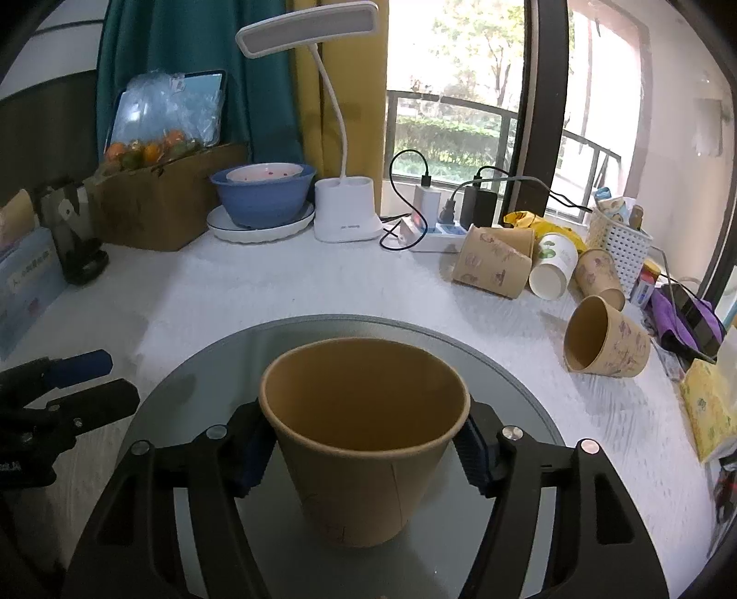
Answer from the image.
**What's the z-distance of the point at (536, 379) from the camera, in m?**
Approximately 0.21 m.

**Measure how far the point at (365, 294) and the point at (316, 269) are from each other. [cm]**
Approximately 7 cm.

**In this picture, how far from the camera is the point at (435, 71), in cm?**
Approximately 139 cm.

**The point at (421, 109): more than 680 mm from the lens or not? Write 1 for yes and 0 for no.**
1

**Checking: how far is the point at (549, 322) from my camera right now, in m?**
Approximately 0.27 m.

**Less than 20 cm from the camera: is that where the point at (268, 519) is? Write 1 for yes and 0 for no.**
1

